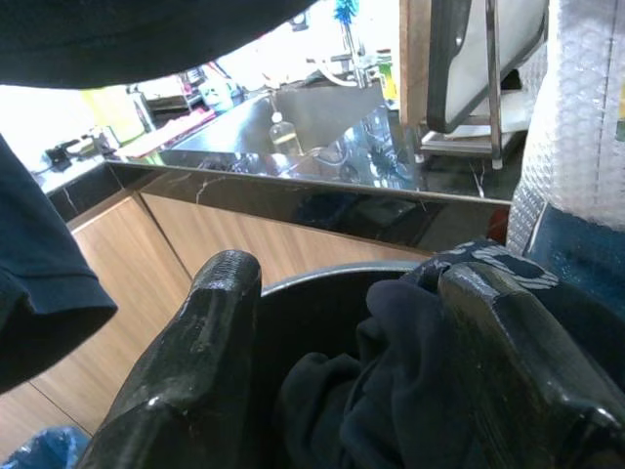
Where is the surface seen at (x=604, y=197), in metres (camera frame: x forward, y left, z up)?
(0.247, -0.180, 0.022)

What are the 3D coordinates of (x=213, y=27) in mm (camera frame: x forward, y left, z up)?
(147, 39, 77)

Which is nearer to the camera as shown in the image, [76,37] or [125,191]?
[76,37]

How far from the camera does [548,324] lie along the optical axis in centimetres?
6.9

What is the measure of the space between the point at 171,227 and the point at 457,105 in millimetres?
1025

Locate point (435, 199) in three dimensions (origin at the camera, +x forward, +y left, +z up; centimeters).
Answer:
(48.6, -14.4, 4.1)

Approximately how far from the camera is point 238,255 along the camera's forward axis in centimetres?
9.5

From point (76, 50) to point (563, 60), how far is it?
9.59 inches

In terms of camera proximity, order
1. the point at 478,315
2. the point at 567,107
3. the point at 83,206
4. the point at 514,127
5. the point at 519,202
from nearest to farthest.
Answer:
the point at 478,315 → the point at 567,107 → the point at 519,202 → the point at 514,127 → the point at 83,206

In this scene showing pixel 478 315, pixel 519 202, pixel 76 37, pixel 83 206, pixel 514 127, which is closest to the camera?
pixel 478 315

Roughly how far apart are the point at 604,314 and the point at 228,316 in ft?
0.562

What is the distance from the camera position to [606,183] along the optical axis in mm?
240

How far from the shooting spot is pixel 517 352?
6.6cm

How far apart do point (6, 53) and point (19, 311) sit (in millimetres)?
130

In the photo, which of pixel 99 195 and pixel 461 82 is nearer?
pixel 461 82

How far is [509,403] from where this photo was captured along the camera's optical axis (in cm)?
6.8

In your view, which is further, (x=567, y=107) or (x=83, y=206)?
(x=83, y=206)

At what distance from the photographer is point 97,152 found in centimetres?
125.5

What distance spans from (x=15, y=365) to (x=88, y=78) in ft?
0.541

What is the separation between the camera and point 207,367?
0.061 m

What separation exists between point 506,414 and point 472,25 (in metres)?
0.415

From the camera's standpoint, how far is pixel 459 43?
1.257ft

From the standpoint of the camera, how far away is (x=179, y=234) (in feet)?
4.078
